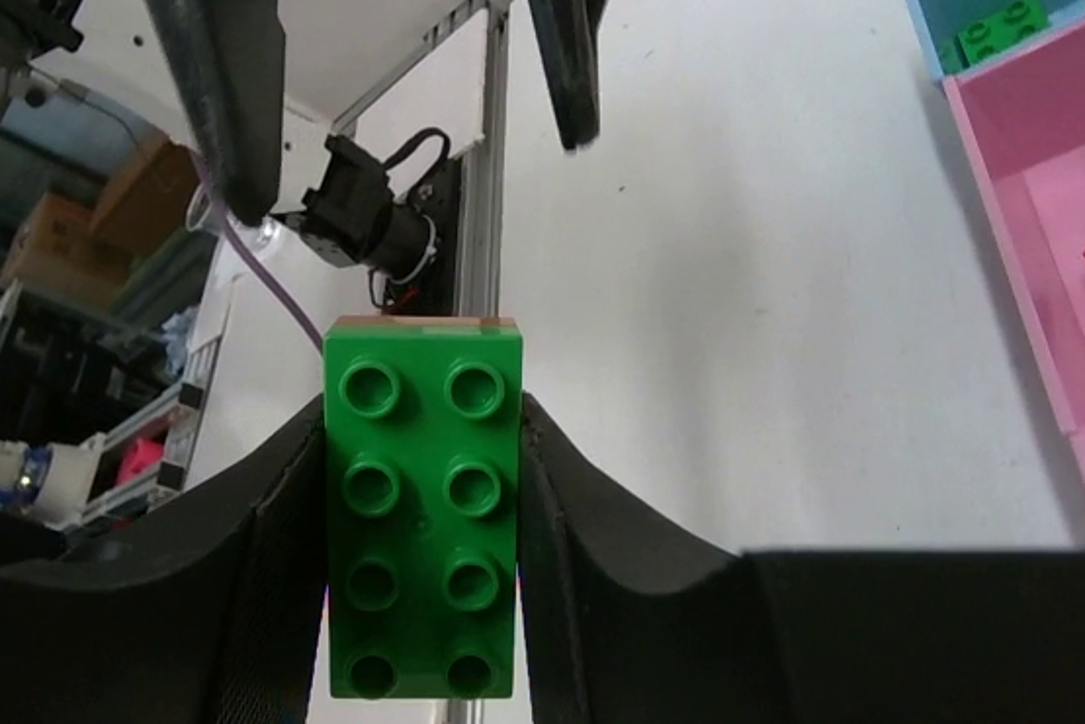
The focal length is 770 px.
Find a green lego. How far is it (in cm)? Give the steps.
Position in the image: (425, 390)
Endpoints: (423, 319), (423, 697)
Size in pixels = 697 - 319 = 378 px
Real size ≈ 6.5 cm
Depth = focal length × real size / size in pixels = 770 × 6.5 / 378 = 13.2 cm
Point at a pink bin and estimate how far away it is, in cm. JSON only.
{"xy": [1019, 106], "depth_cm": 30.4}
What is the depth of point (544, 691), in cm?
8.8
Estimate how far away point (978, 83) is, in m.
0.295
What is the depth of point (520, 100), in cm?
68.5
